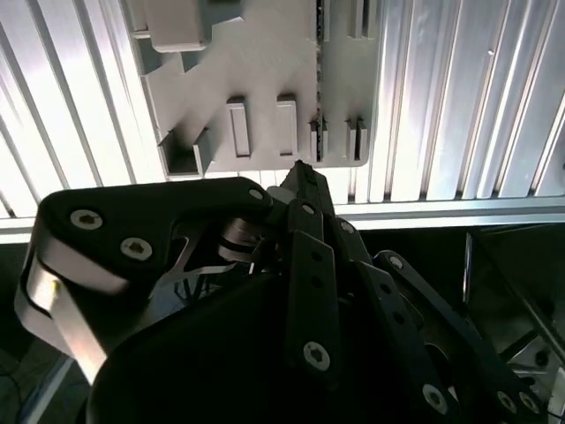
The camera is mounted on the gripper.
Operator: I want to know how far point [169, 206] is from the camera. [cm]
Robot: 9.2cm
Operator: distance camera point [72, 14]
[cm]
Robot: 30.0cm
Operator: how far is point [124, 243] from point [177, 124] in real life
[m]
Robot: 0.292m
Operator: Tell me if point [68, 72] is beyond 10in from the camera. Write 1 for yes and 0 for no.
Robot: 1
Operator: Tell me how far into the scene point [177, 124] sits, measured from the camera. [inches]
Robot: 13.6in
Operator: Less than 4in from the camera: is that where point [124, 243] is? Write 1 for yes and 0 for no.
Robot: 1
